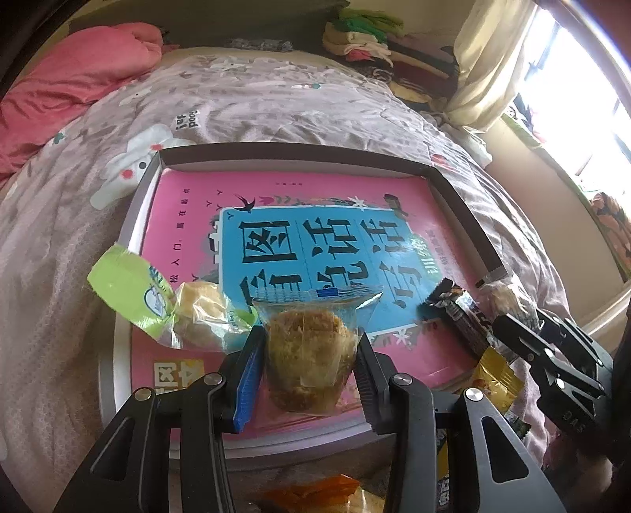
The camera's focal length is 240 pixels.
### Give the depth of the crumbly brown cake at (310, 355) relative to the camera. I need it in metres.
0.094 metres

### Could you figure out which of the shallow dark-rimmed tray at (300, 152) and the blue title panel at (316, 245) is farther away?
the shallow dark-rimmed tray

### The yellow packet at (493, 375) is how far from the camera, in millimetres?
90 millimetres

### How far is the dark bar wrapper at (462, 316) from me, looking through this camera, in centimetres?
15.0 centimetres

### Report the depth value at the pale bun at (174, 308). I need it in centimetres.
9.7 centimetres

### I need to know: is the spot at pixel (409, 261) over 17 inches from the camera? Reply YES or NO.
NO

